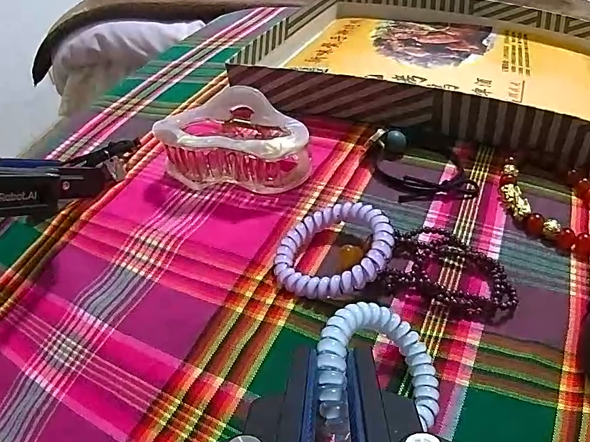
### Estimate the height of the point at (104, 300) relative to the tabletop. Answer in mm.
0 millimetres

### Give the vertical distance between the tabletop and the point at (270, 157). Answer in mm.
26 millimetres

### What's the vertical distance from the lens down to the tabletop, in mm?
151 millimetres

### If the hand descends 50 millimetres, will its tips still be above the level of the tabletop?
no

